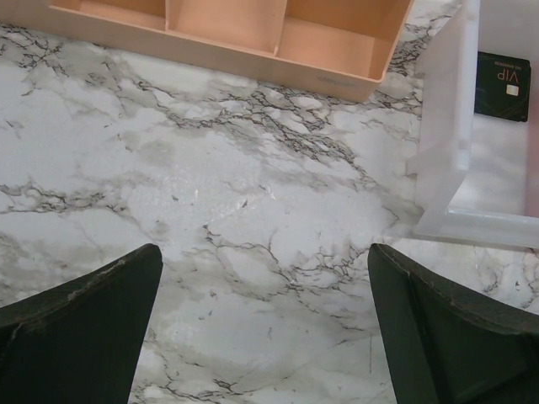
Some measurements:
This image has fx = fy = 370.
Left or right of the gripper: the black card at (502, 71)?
right

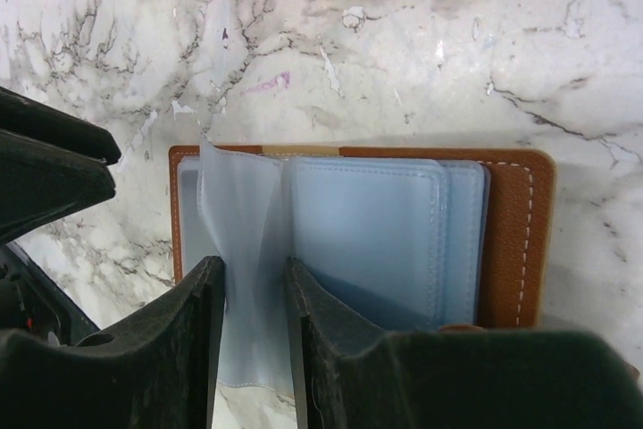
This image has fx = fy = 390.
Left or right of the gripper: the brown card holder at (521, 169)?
right

